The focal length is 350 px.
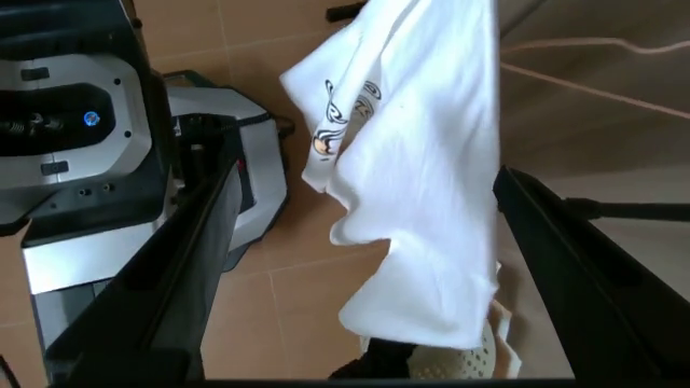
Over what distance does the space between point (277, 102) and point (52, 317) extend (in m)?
0.932

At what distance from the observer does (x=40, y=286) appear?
35.9 centimetres

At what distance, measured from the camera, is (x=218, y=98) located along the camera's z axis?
0.963 meters

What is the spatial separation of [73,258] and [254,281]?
90.9cm

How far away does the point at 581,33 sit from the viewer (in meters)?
0.666

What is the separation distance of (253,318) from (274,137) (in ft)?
2.193

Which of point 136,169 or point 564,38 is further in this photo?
point 564,38

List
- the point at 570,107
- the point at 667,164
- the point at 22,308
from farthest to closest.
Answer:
the point at 22,308 → the point at 570,107 → the point at 667,164

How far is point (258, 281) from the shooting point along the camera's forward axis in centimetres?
123.4

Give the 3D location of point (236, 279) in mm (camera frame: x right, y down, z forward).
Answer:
(-365, 305, 1228)

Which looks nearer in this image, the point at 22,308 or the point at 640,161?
the point at 640,161

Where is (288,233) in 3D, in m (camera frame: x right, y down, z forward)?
(-0.182, 0.141, 1.238)

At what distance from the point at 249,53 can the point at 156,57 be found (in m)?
0.306

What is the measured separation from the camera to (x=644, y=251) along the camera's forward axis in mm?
658

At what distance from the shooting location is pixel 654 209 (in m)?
0.367

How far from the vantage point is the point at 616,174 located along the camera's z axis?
0.670 m

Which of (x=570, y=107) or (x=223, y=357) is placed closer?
(x=570, y=107)

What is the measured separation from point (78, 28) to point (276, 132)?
0.618 metres

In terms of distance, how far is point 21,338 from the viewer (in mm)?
1159

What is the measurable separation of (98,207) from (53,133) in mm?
95

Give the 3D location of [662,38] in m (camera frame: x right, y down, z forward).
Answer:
(0.504, -0.242, 0.524)

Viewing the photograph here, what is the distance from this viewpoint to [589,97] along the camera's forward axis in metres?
0.699

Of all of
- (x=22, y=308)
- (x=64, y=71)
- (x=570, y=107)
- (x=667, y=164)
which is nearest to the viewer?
(x=64, y=71)
